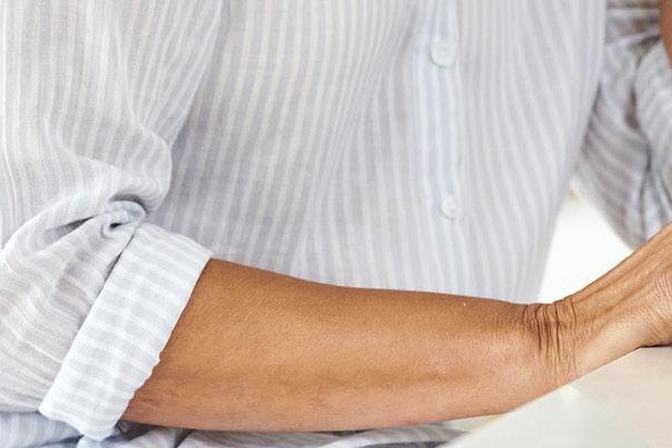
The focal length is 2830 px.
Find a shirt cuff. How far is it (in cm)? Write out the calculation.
Pixel: (124, 330)
Opposite edges: (71, 425), (180, 235)
Span in pixels = √((180 − 71)² + (425 − 235)²) = 219 px
Real span ≈ 10.4 cm
Distance from the camera = focal length × real span ÷ span in pixels = 2830 × 10.4 ÷ 219 = 134.4 cm
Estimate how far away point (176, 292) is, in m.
1.351
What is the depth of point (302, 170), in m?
1.518
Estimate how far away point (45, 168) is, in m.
1.336
